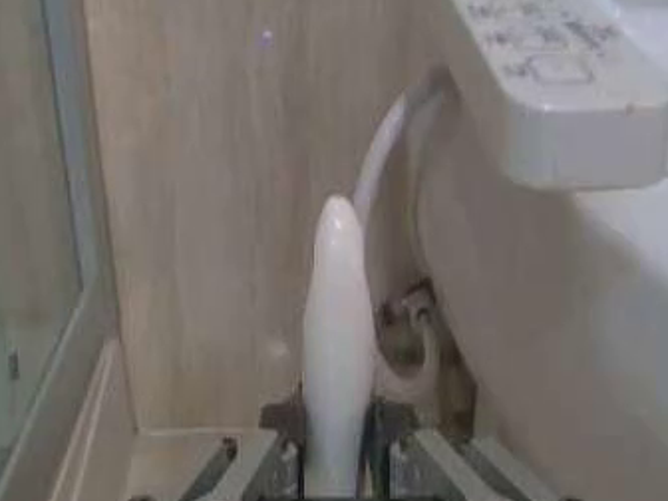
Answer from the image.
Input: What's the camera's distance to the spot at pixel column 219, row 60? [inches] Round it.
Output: 29
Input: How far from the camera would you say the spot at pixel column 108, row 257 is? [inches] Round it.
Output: 31
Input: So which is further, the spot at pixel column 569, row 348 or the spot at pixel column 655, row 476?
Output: spot at pixel column 569, row 348
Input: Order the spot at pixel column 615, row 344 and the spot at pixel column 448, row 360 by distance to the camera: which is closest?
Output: spot at pixel column 615, row 344
